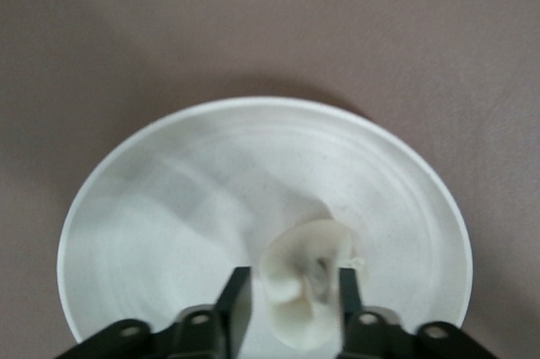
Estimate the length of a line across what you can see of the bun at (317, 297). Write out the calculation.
Actual span ≈ 5.3 cm
Edges: (299, 225), (328, 337)
Span in pixels = √((328 − 299)² + (337 − 225)²) = 116 px
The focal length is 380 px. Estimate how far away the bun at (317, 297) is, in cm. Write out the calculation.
Distance from the camera = focal length × actual span / span in pixels = 380 × 5.3 / 116 = 17.4 cm
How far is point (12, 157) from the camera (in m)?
0.18
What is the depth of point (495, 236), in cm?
20.8
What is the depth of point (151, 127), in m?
0.15
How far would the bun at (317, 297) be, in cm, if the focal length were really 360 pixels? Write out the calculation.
Distance from the camera = focal length × actual span / span in pixels = 360 × 5.3 / 116 = 16.4 cm
